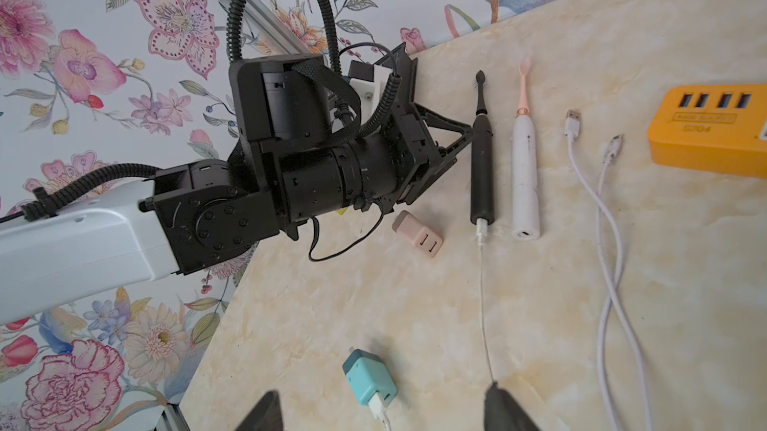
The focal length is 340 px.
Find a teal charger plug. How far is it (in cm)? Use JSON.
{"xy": [363, 368], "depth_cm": 33.6}
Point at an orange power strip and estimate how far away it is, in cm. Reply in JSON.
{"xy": [748, 130], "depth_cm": 22.6}
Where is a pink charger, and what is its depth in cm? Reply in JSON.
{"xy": [408, 225], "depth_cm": 38.3}
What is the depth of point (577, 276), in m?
0.284
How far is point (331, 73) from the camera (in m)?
0.228
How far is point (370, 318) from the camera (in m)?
0.415
